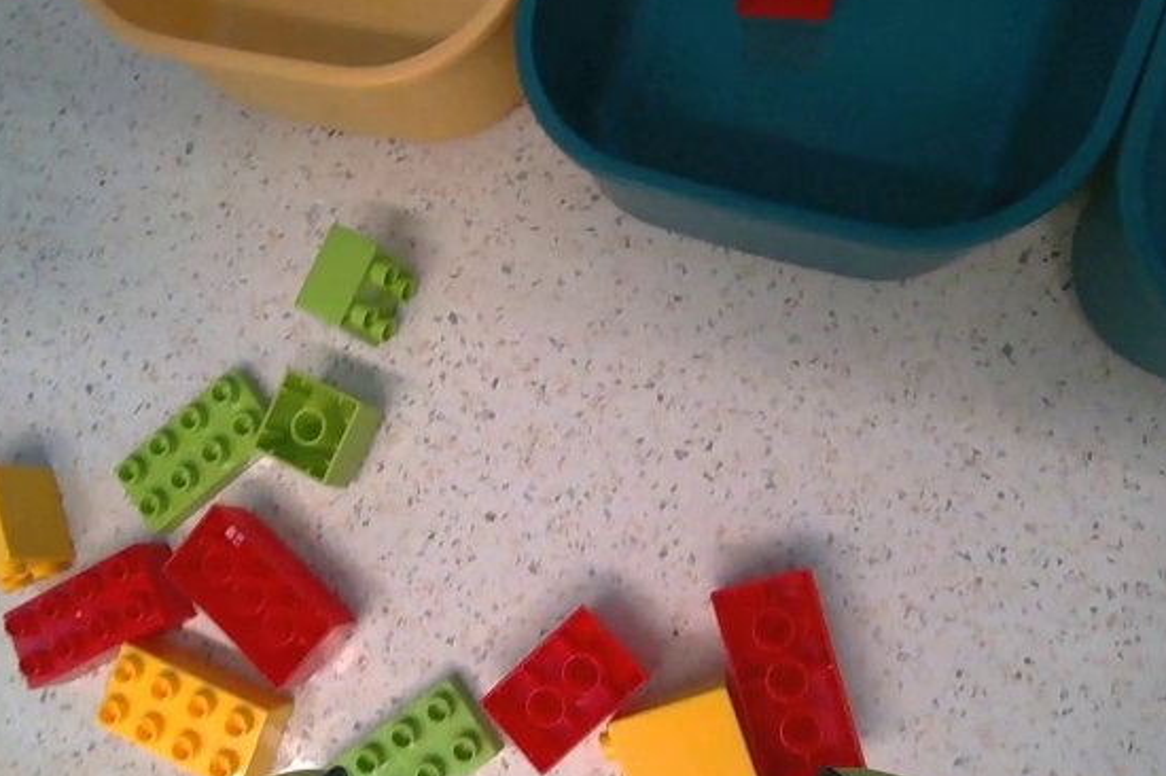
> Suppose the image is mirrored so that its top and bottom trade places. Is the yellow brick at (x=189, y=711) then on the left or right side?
left
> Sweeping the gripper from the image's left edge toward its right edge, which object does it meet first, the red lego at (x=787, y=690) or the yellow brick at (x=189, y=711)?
the yellow brick
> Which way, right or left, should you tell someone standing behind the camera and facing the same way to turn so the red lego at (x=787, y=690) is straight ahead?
right
